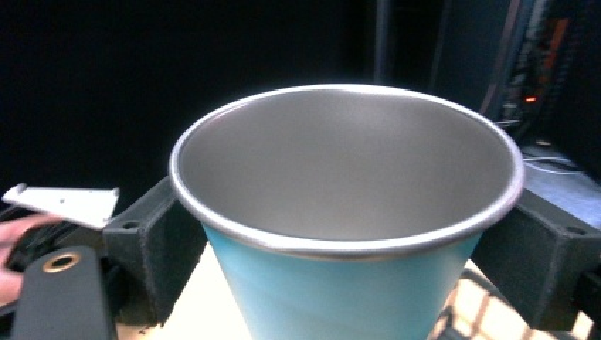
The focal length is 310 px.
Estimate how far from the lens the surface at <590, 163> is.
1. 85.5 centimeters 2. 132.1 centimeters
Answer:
2
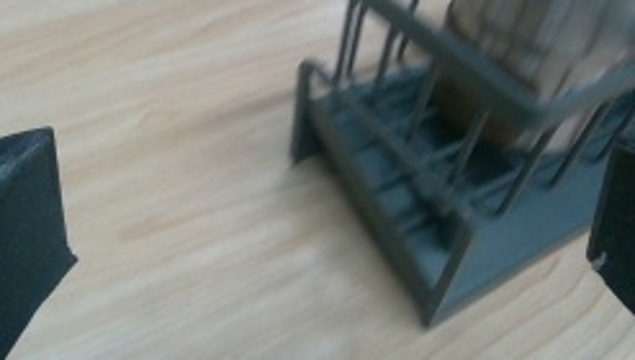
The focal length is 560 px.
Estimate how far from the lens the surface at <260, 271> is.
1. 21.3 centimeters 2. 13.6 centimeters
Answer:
1
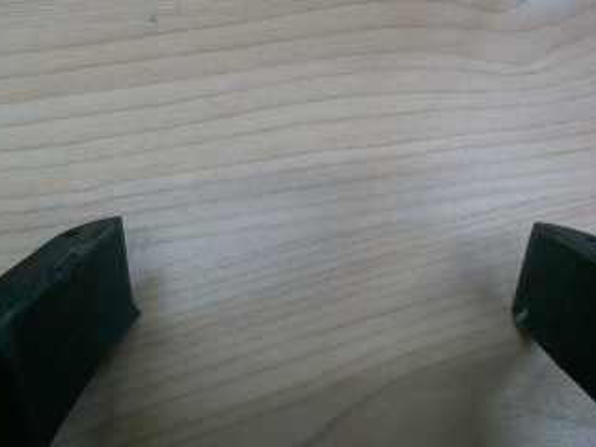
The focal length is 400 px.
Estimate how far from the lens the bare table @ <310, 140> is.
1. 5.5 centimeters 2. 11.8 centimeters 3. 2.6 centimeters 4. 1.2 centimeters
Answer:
2
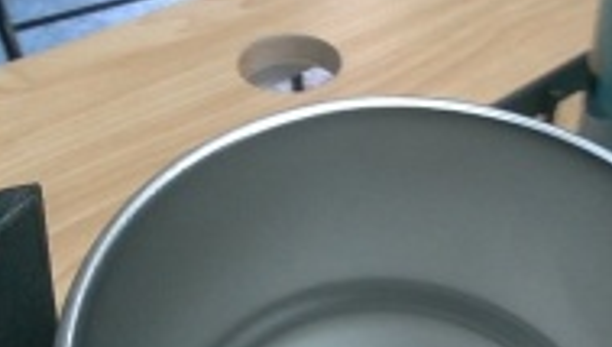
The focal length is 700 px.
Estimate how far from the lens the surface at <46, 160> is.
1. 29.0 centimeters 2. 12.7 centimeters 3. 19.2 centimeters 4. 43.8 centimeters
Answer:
1
